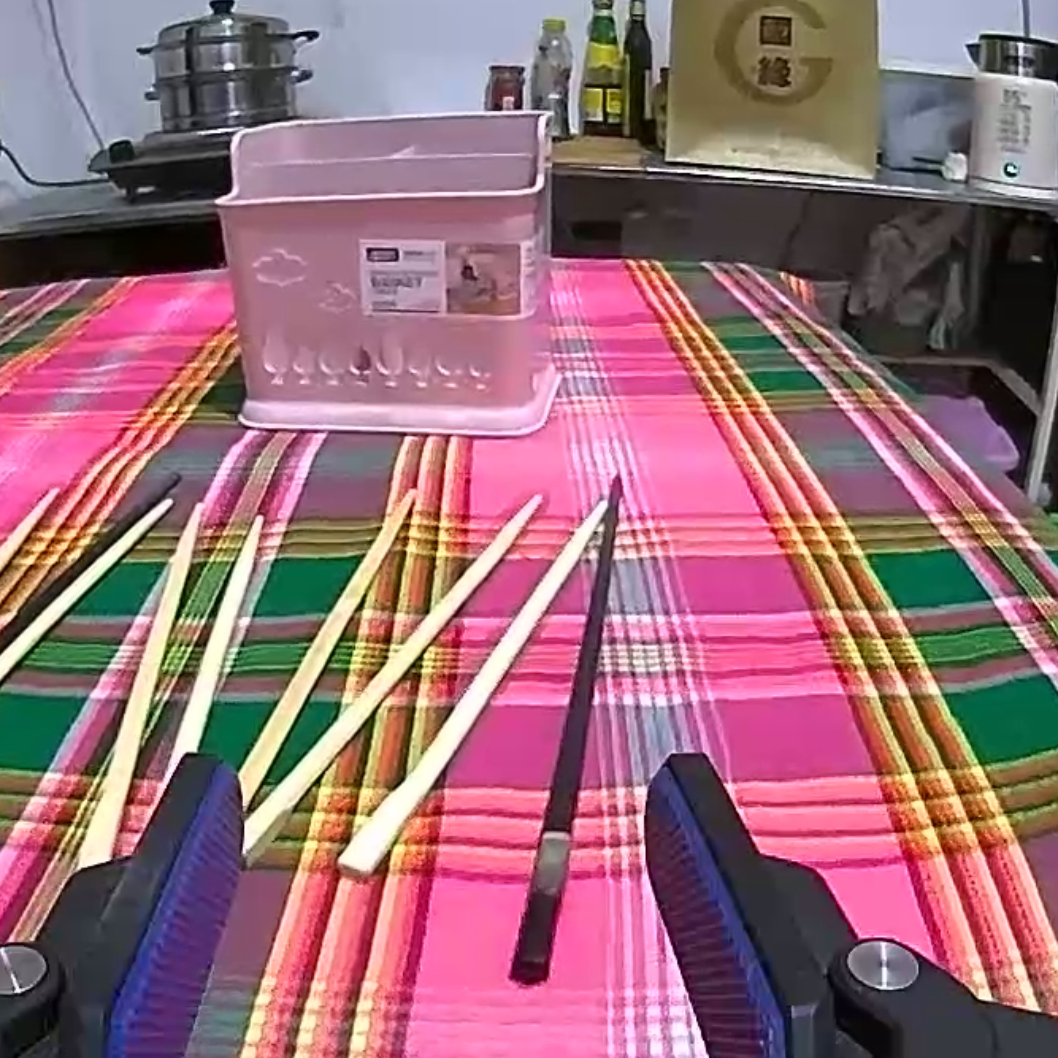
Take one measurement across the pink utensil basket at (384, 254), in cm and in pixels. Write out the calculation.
Real size ≈ 14.2 cm
Edge pixels: (233, 285), (546, 271)
Size in the image = √((546 − 233)² + (285 − 271)²) = 313 px
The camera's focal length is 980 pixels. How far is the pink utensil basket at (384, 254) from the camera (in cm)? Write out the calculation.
Depth = focal length × real size ÷ size in the image = 980 × 14.2 ÷ 313 = 44.5 cm
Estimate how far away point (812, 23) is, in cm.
110.3
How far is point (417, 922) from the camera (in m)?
0.197
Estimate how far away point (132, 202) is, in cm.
138.4
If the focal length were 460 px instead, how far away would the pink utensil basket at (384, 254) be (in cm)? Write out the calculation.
Depth = focal length × real size ÷ size in the image = 460 × 14.2 ÷ 313 = 20.9 cm
